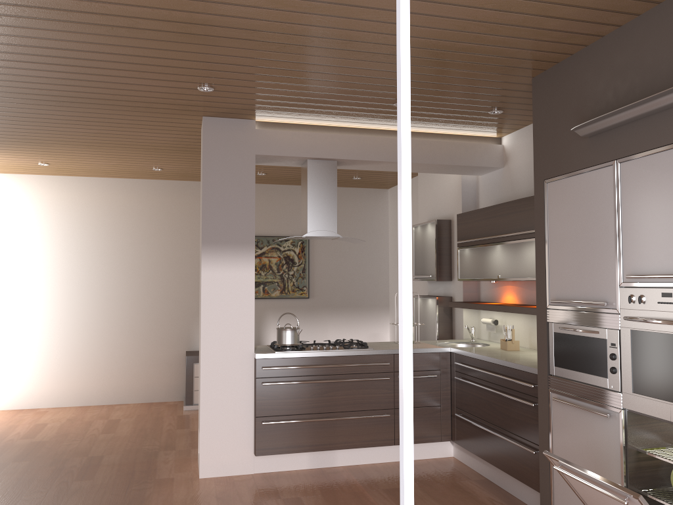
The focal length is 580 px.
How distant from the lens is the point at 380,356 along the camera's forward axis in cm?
461

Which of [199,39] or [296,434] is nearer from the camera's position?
[199,39]

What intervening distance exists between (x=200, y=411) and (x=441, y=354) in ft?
6.39

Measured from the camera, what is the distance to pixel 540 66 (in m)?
3.41

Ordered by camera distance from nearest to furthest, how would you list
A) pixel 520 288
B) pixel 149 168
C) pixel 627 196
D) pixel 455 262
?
pixel 627 196 < pixel 520 288 < pixel 455 262 < pixel 149 168

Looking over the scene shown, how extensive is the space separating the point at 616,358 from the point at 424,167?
8.44 feet

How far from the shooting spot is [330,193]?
473cm

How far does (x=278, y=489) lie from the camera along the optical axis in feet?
13.3

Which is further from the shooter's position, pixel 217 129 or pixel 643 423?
pixel 217 129

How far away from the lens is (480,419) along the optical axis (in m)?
4.28

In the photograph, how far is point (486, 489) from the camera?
4051 millimetres

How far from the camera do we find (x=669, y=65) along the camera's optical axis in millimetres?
2590

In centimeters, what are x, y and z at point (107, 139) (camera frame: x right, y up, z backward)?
(-202, 99, -514)

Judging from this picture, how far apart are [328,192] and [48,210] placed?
12.9 feet

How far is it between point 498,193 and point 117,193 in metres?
4.49

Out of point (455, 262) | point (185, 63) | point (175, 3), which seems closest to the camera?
point (175, 3)

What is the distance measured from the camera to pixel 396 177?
23.2 feet

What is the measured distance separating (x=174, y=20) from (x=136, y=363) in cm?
512

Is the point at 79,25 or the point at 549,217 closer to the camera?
the point at 79,25

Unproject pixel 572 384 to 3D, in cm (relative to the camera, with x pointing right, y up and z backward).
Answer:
(130, -73, -321)

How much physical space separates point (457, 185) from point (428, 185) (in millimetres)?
689

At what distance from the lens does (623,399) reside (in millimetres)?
2832

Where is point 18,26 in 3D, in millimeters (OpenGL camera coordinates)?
(-1567, 1111, -2867)
